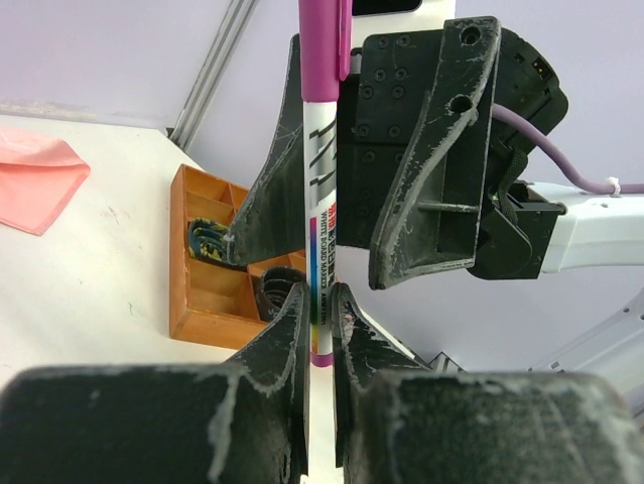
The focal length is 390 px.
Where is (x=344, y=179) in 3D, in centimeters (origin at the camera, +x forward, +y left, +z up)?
(19.0, -1.1, 3.0)

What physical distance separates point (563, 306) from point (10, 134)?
86.4 cm

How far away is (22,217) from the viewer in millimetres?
449

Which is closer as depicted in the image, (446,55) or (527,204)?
(446,55)

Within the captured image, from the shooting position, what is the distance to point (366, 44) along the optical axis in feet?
0.59

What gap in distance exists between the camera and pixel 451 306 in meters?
0.73

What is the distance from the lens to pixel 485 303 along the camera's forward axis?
2.331 ft

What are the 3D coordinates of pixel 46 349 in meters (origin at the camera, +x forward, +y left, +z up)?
(0.349, 0.244, -0.095)

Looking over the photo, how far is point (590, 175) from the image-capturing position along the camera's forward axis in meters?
0.60

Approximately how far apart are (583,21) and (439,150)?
2.054ft

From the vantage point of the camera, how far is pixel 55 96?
632 mm

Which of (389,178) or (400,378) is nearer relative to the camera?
(400,378)

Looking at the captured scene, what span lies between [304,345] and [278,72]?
0.79 metres

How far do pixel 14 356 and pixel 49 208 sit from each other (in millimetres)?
221

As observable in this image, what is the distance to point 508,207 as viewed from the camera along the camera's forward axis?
0.838 ft

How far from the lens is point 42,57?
579 mm

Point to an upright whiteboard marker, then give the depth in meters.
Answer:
(320,191), 0.119 meters

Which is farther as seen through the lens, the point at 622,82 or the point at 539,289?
the point at 539,289
